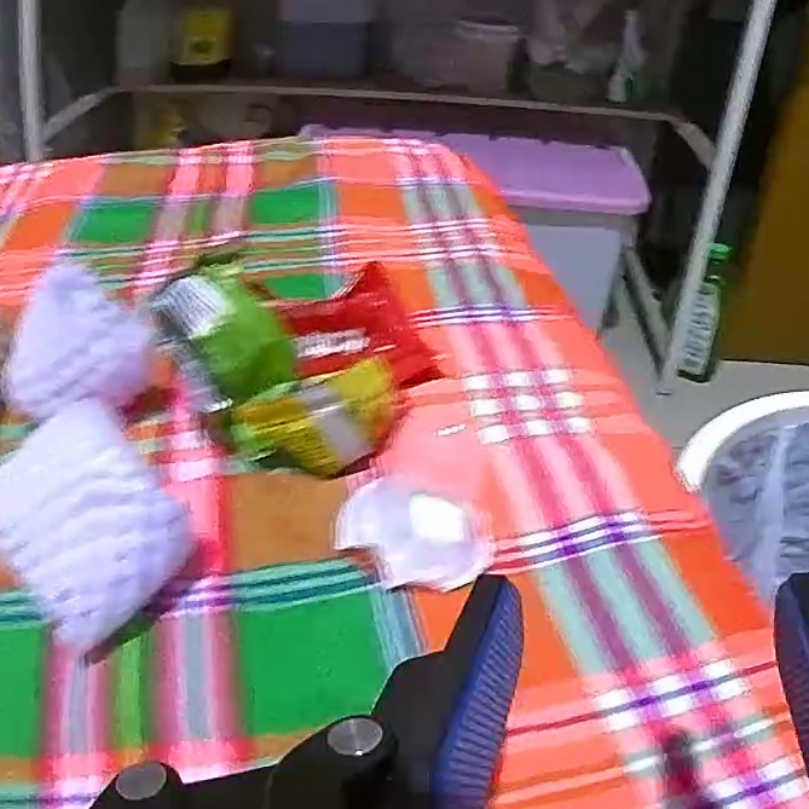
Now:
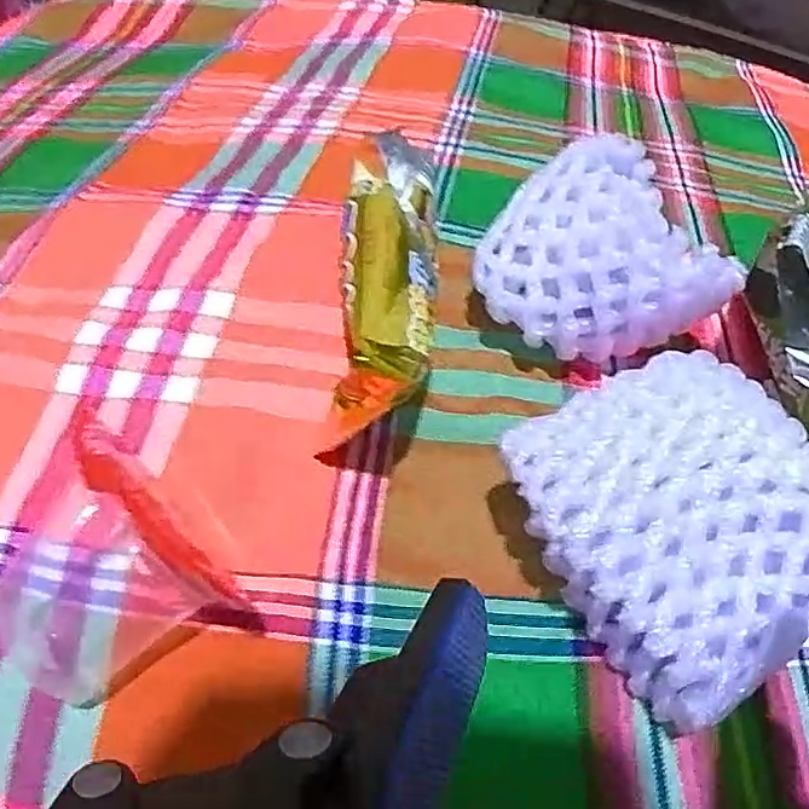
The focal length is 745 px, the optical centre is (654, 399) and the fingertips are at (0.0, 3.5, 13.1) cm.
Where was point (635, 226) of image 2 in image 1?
[82, 323]
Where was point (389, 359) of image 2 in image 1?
out of view
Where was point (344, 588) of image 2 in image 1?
out of view
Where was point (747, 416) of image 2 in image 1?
[86, 446]
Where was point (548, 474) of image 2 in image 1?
out of view
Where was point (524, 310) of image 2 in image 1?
[24, 401]
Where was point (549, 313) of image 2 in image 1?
[37, 399]
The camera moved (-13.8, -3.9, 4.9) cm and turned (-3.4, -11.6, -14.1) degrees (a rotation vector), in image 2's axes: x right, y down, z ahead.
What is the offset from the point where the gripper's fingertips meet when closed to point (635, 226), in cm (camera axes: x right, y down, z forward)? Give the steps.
Match in image 1: (82, 323)
Lens distortion: too large to triangulate
Estimated depth ≈ 18.2 cm
Right of the camera = (x - centre x) * depth / focal length = (635 - 654) * 18.2 / 745 = -0.5 cm
Down from the camera = (y - centre y) * depth / focal length = (226 - 399) * 18.2 / 745 = -4.2 cm
From the fingertips = (right, down, depth) - fingertips = (-0.5, -4.2, 18.2) - (0.0, 3.5, 13.1) = (-0.5, -7.7, 5.1) cm
Would the fingertips close on that exact spot? no
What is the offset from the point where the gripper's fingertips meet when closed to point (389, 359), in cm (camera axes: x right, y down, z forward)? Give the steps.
Match in image 1: out of view, so can't triangulate
Estimated depth ≈ 15.5 cm
Right of the camera ≈ -5.8 cm
Down from the camera ≈ -0.9 cm
From the fingertips = (right, down, depth) - fingertips = (-5.8, -0.9, 15.5) - (0.0, 3.5, 13.1) = (-5.8, -4.4, 2.4) cm
Would the fingertips close on that exact spot? no
